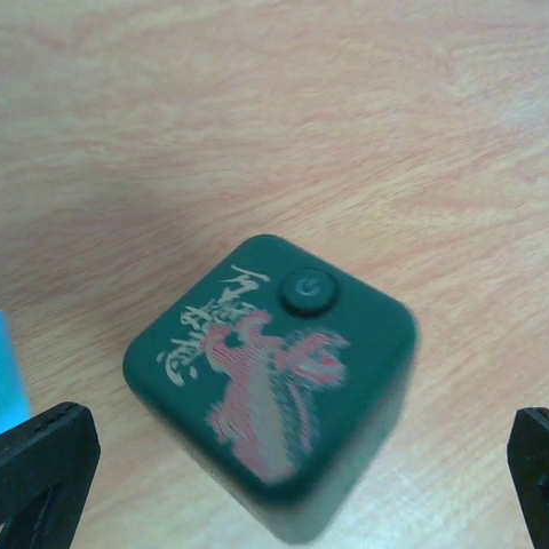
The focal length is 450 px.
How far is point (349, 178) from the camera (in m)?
0.199
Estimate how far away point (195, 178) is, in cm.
16.3
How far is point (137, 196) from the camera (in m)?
0.153
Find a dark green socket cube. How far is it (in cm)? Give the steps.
Location: (277, 365)
Edges: (202, 460), (373, 290)
Apparent span = sqrt((373 - 202)**2 + (460 - 290)**2) = 241 px
Physical span ~ 5.5 cm
Depth = focal length * physical span / apparent span = 450 * 5.5 / 241 = 10.3 cm
